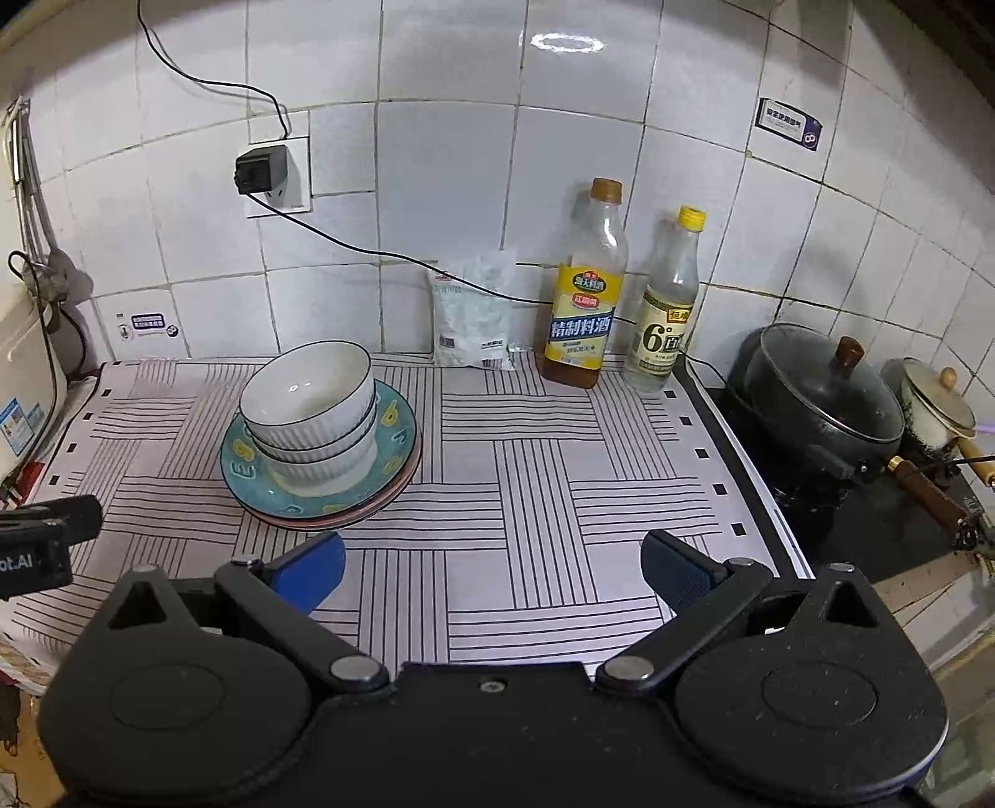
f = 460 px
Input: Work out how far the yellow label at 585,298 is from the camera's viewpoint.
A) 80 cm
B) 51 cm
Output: B) 51 cm
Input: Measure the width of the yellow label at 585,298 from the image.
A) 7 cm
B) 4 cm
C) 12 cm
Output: A) 7 cm
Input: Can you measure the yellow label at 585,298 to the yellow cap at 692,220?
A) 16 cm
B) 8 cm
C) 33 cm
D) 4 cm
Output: A) 16 cm
